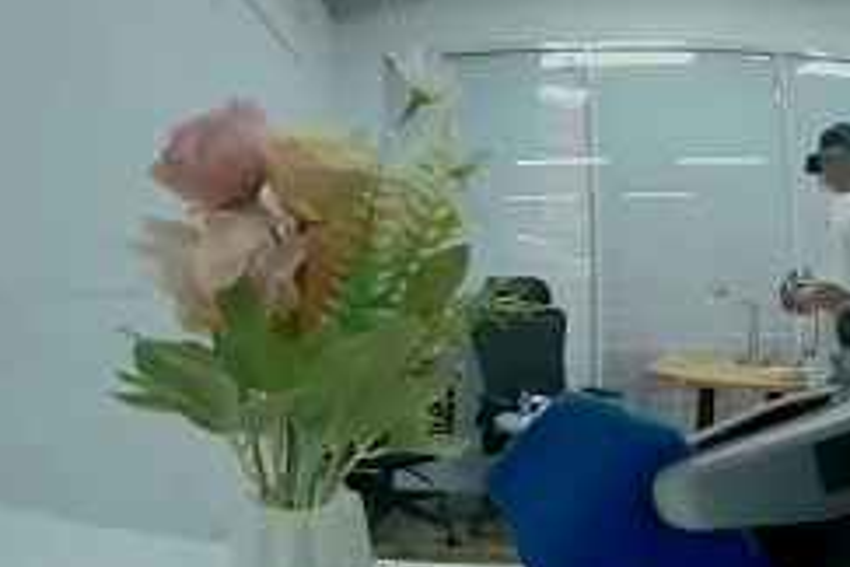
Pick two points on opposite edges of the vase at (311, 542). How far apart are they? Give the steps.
Actual size ≈ 5.0 cm
Endpoints: (231, 552), (370, 536)
Size in the image = √((370 − 231)² + (552 − 536)²) = 140 px
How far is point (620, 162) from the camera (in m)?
2.516
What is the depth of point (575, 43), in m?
2.513
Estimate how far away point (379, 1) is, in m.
2.697
